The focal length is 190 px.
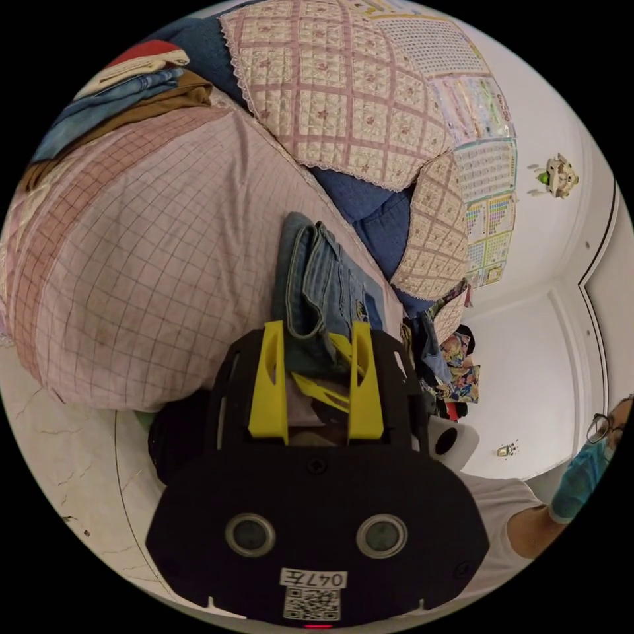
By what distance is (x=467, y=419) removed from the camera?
2.41 m

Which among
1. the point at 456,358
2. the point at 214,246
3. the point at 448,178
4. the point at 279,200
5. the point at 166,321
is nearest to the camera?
the point at 166,321

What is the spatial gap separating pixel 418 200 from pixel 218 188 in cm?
102.8

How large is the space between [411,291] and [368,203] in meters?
0.81

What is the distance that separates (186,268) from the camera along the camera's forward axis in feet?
0.61

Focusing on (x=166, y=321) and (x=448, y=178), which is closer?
(x=166, y=321)

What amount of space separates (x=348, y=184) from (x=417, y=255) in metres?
0.68

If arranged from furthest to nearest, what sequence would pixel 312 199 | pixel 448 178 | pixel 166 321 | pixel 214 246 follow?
pixel 448 178 → pixel 312 199 → pixel 214 246 → pixel 166 321

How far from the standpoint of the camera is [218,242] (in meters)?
0.23

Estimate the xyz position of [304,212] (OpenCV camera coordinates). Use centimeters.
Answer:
(-4.1, -31.6, 47.9)

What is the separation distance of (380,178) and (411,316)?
1.27m

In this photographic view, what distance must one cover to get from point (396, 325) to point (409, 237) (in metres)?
0.57

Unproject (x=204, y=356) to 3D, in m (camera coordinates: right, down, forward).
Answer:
(-0.135, 0.041, 0.193)

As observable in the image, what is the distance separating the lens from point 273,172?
0.39 m

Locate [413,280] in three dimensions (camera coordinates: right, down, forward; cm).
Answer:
(68.6, -30.6, 123.6)

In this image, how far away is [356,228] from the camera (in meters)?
0.95

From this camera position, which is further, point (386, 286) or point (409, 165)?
point (386, 286)

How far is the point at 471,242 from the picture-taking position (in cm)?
153.8

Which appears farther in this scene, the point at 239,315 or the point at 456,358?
the point at 456,358

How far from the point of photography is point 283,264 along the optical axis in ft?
1.05

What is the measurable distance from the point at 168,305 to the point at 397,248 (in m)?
1.15

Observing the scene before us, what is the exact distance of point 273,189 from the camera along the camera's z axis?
0.38 m

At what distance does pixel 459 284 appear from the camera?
1679 mm
